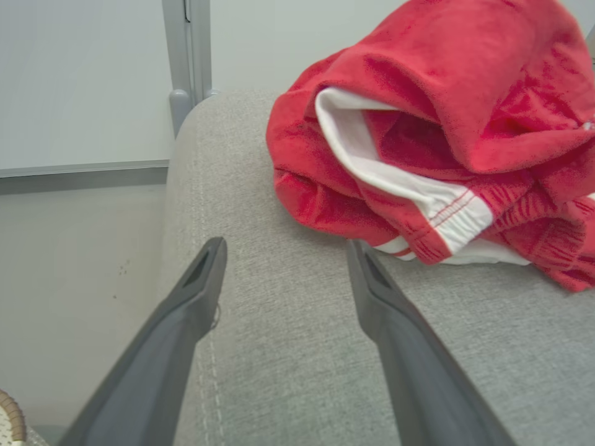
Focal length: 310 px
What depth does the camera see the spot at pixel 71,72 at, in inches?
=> 19.9 inches
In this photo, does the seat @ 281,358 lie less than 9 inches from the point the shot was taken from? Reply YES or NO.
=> YES
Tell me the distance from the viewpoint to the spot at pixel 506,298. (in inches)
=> 6.3 inches
